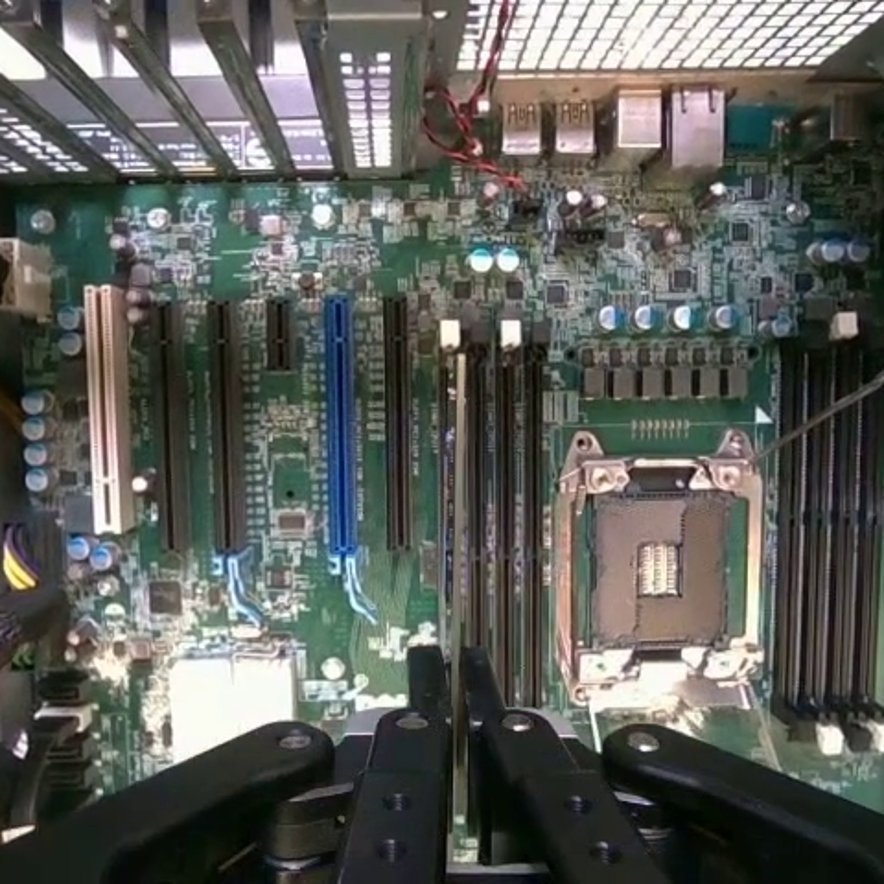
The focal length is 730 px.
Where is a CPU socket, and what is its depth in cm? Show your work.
Location: (662, 562)
Edge pixels: (657, 460), (660, 696)
Size in the image = sqrt((660 - 657)^2 + (696 - 460)^2) = 236 px
Real size: about 8.6 cm
Distance from the camera = focal length * real size / size in the image = 730 * 8.6 / 236 = 26.6 cm
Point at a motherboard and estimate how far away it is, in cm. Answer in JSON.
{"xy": [267, 240], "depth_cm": 25.9}
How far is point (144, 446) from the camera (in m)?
0.26
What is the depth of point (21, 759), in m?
0.24
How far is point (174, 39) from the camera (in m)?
0.16
